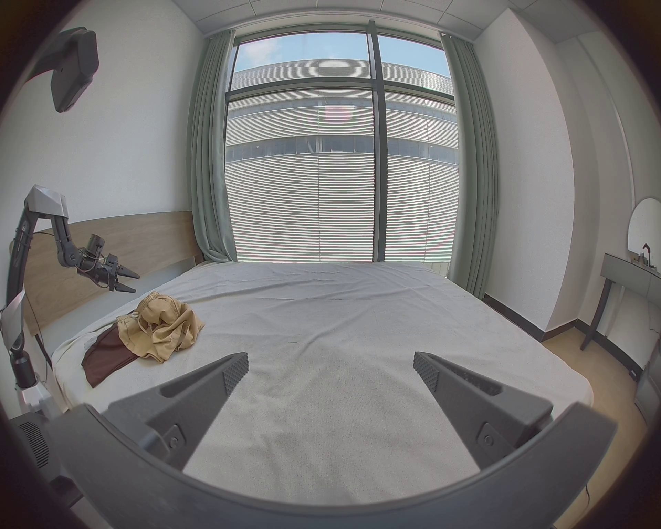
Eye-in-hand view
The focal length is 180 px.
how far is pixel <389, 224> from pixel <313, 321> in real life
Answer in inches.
Roughly 44.5 inches in a straight line.

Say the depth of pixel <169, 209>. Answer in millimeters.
1074 millimeters, roughly.

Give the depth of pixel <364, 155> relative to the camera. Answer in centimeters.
I'd say 138.3 centimeters.

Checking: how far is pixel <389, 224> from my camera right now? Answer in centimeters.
It's roughly 145.0 centimeters from the lens.

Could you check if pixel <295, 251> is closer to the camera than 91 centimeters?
nope

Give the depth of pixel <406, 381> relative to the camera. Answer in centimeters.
Roughly 35.9 centimeters from the viewpoint.

